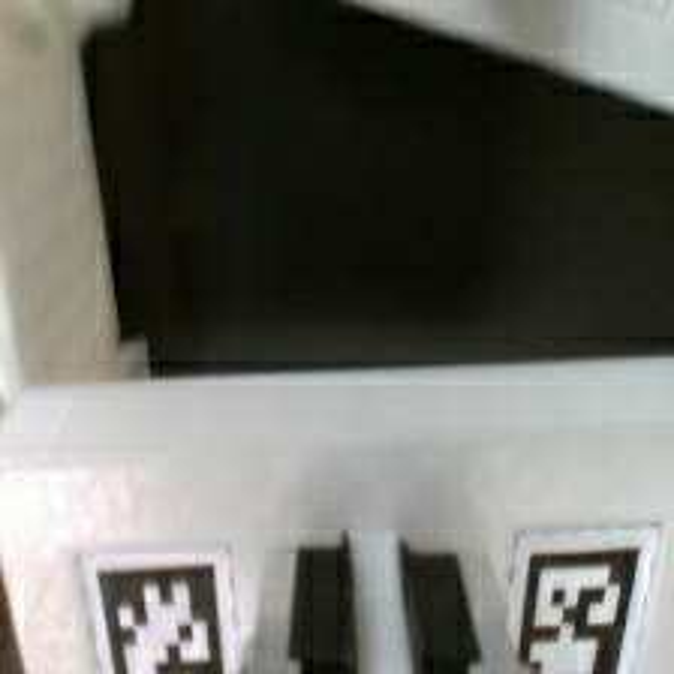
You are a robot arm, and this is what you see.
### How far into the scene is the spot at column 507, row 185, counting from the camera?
approx. 0.140 meters

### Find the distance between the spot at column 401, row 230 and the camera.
approx. 0.143 meters

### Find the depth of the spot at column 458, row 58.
approx. 0.132 meters

